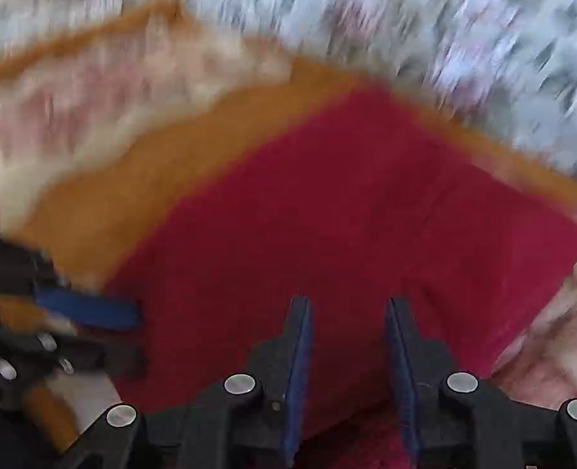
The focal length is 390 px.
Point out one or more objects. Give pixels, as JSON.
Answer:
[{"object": "red cloth", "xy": [352, 202]}]

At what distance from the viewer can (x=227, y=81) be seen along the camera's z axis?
1.498ft

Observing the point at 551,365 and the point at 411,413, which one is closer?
the point at 411,413

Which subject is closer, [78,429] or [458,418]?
[458,418]

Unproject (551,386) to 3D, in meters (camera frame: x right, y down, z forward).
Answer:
(0.142, 0.089, 0.172)

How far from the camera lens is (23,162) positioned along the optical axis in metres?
0.369

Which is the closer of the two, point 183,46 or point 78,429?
point 78,429

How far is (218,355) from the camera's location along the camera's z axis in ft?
0.610

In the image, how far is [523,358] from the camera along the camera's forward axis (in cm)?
18.9

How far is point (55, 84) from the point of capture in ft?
1.663

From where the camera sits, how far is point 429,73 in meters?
0.384

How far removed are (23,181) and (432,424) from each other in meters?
0.428

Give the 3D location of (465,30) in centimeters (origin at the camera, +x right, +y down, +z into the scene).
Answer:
(17.8, -21.1, 33.7)

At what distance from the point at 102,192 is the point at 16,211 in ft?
0.339

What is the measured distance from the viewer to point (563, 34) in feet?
0.880

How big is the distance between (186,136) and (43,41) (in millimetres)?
459

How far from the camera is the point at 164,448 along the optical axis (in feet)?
0.233

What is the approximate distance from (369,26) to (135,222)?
34.1 cm
